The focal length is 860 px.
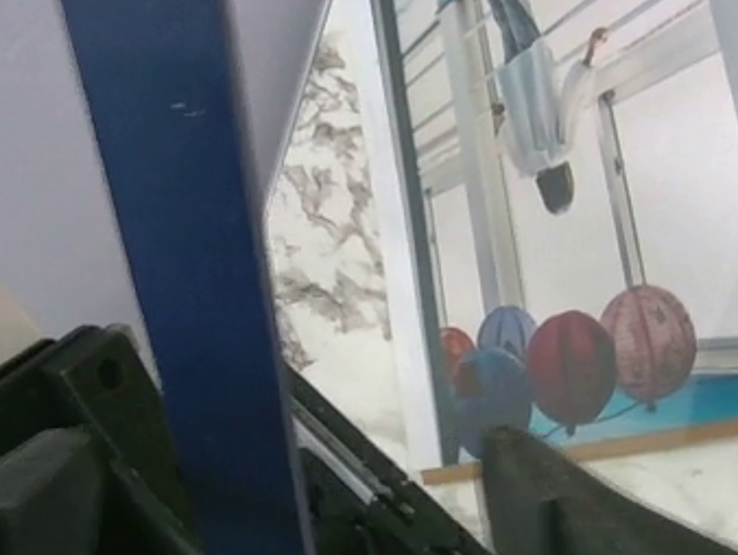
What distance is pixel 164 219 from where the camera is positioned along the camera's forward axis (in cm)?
11.3

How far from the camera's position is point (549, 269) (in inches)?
19.46

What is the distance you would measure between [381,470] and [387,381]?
6.3cm

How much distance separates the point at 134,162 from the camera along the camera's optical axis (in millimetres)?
109

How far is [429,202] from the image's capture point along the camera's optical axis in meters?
0.572

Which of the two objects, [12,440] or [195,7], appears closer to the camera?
[195,7]

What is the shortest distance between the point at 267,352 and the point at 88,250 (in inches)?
23.98

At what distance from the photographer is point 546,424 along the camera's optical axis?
485 millimetres

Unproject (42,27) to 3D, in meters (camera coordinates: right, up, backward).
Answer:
(-0.231, 0.176, -0.603)

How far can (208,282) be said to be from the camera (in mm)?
119

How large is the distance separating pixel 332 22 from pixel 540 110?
22.4cm

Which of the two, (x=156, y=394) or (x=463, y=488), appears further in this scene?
(x=463, y=488)

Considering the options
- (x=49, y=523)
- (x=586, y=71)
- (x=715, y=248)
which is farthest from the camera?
(x=586, y=71)

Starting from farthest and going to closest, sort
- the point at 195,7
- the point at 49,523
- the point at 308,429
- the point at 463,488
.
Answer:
the point at 308,429, the point at 463,488, the point at 49,523, the point at 195,7

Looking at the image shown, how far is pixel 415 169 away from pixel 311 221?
122 mm

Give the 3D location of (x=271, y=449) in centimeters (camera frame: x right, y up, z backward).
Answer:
(-1.6, -2.7, -13.5)

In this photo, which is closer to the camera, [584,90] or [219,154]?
[219,154]

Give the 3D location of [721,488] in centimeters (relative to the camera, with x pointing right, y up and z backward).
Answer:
(16.9, -10.1, -41.3)

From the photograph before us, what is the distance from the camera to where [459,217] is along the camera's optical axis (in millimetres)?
550

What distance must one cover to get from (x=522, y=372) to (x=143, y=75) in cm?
42.4

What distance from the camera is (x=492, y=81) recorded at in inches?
21.21

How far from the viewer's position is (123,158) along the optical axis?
108mm
